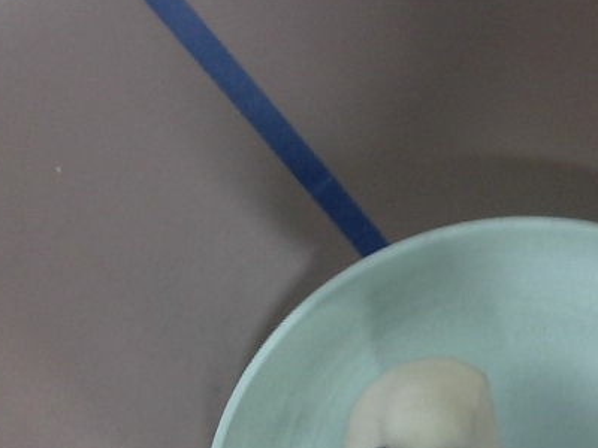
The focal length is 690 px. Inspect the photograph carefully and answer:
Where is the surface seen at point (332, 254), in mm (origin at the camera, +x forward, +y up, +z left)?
(229, -10, -11)

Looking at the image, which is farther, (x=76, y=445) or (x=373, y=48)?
(x=76, y=445)

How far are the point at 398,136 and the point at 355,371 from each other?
0.08 meters

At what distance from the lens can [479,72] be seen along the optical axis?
0.22m

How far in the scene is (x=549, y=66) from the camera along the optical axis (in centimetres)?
21.3

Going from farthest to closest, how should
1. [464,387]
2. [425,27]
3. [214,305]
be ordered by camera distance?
[214,305]
[425,27]
[464,387]

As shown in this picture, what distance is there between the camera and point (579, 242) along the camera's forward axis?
0.20 meters

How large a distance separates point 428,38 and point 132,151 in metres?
0.10

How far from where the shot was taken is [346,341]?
22.4 centimetres

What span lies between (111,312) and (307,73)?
0.340 feet

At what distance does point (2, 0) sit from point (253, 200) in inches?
3.94

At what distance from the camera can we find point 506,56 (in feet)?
0.70

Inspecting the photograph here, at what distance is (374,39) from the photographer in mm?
218

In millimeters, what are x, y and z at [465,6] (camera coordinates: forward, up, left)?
(213, 68, -52)

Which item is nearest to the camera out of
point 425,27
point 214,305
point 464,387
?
point 464,387

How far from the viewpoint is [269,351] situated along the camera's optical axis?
20.9cm

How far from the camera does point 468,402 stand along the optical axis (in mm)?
180

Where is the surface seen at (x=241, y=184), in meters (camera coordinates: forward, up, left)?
(0.229, 0.013, 0.019)

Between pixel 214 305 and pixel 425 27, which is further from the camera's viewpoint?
pixel 214 305

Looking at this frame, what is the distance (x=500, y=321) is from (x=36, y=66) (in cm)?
17.1

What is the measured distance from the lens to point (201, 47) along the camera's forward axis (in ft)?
0.74

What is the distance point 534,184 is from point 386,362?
76mm

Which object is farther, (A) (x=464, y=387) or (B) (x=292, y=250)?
(B) (x=292, y=250)
